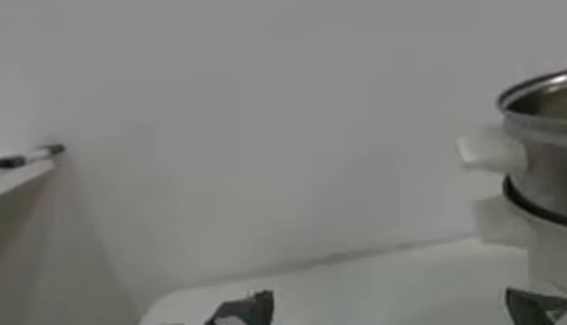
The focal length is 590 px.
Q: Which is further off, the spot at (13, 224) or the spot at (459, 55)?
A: spot at (13, 224)
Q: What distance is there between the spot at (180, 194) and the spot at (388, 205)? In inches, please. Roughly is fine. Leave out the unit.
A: 11
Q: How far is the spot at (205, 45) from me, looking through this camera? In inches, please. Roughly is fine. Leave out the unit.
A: 29
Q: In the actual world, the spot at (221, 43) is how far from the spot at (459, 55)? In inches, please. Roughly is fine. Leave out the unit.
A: 12
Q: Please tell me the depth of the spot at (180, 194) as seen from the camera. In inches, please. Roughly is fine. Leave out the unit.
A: 31
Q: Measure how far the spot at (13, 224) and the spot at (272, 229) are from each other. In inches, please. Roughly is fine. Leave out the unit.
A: 13
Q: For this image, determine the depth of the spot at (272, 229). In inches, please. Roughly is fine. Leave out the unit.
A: 31
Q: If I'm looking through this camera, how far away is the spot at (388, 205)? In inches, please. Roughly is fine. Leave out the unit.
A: 30
